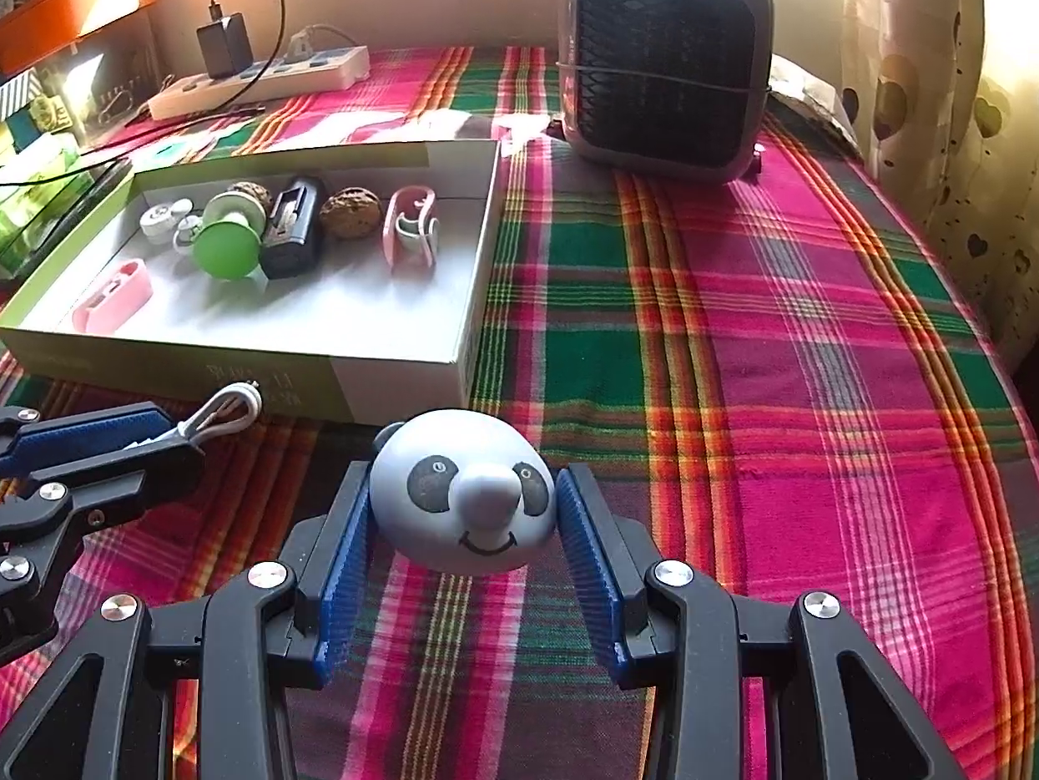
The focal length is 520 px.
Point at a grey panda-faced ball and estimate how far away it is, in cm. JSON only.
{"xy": [460, 488], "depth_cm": 10.3}
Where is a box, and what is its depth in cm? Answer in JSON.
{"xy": [316, 368], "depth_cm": 15.2}
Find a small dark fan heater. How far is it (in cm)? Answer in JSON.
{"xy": [664, 32], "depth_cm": 20.9}
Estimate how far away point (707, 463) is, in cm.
15.3
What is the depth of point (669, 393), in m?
0.17
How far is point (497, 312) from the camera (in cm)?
20.7
